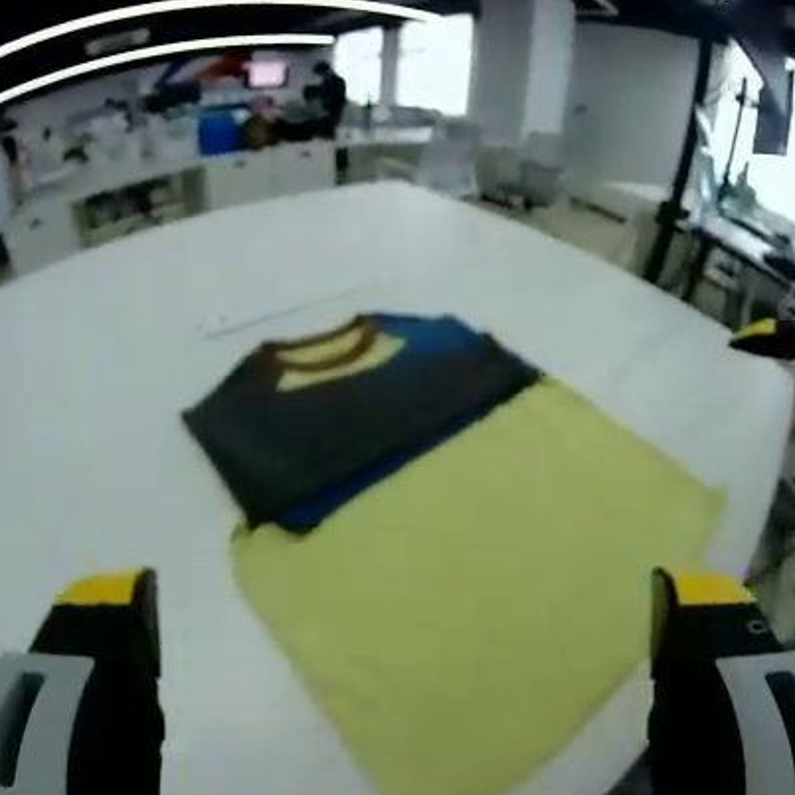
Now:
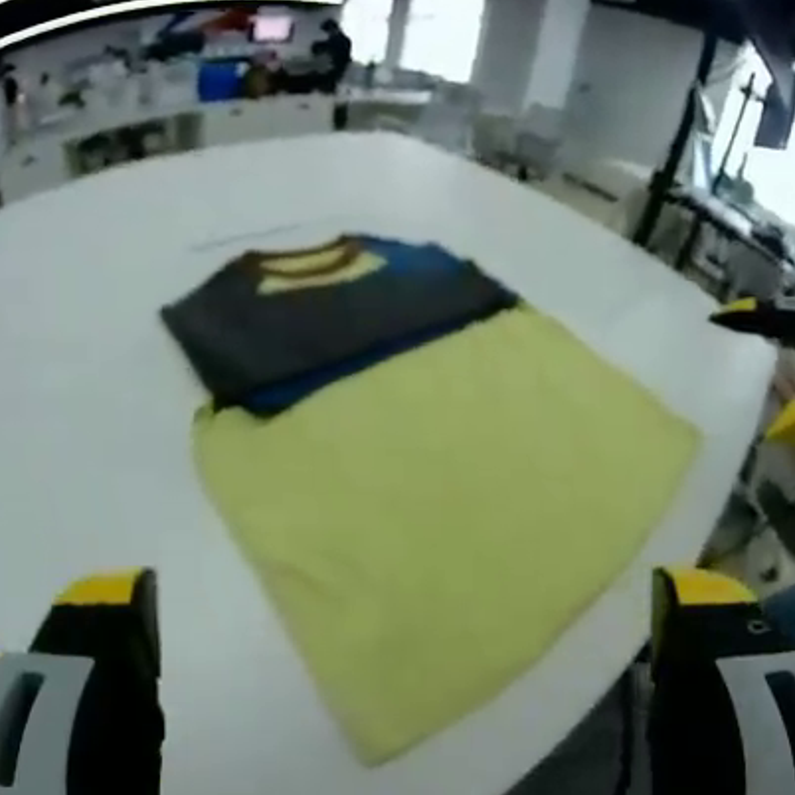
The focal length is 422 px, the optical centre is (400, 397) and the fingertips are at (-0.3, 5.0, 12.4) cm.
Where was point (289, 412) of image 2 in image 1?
[323, 525]
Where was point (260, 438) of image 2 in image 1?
[295, 555]
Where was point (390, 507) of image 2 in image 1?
[427, 617]
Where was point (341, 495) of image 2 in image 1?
[380, 610]
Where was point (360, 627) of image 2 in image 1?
[405, 730]
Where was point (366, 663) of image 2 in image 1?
[413, 758]
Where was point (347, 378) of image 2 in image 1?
[377, 483]
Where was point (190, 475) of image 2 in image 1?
[233, 596]
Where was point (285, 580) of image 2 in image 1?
[335, 697]
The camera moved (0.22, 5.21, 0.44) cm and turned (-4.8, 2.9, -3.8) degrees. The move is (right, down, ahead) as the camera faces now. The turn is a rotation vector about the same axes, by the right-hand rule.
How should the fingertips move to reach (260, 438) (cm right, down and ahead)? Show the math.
In image 1: (295, 555)
Lens distortion: too large to triangulate
Depth ≈ 26.7 cm
Right of the camera ≈ -9.3 cm
Down from the camera ≈ 2.7 cm
From the fingertips = (right, down, depth) − fingertips = (-9.3, 2.7, 26.7) − (-0.3, 5.0, 12.4) = (-9.0, -2.3, 14.3) cm
If I closed now, would that point be between the fingertips? no
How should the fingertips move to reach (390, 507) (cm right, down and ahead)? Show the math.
In image 1: (427, 617)
Lens distortion: too large to triangulate
Depth ≈ 24.4 cm
Right of the camera = (x − centre x) × depth / focal length = (390 − 400) × 24.4 / 422 = -0.6 cm
Down from the camera = (y − centre y) × depth / focal length = (507 − 397) × 24.4 / 422 = 6.4 cm
From the fingertips = (right, down, depth) − fingertips = (-0.6, 6.4, 24.4) − (-0.3, 5.0, 12.4) = (-0.3, 1.4, 12.0) cm
If I closed now, would that point be between the fingertips? no
